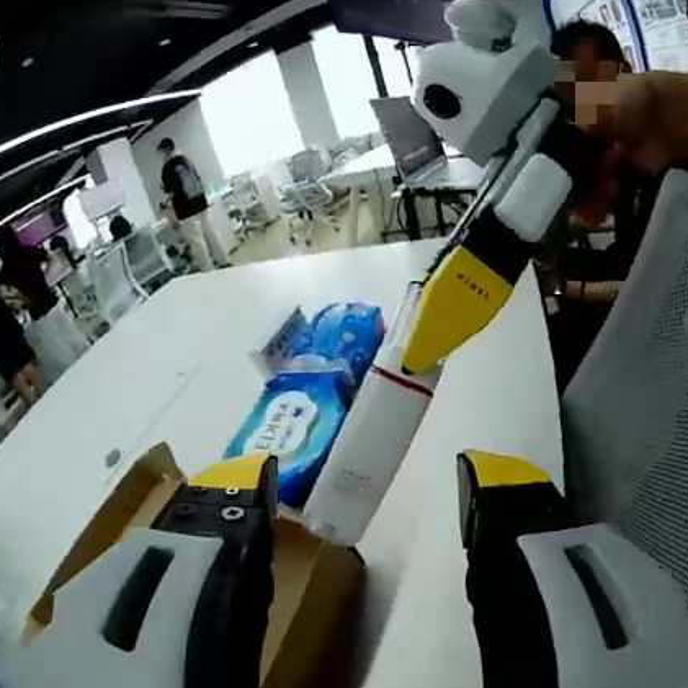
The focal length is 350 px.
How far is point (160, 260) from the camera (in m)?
2.890
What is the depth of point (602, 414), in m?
0.247
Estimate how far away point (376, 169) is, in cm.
207.7
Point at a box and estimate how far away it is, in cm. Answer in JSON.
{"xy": [319, 572], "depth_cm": 16.7}
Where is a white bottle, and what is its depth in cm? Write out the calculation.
Location: (393, 401)
Opposite edges: (353, 402), (416, 432)
Size in pixels = √((416 − 353)² + (432 − 402)²) = 70 px
Physical size ≈ 2.8 cm
Depth = focal length × physical size / size in pixels = 350 × 2.8 / 70 = 14.0 cm
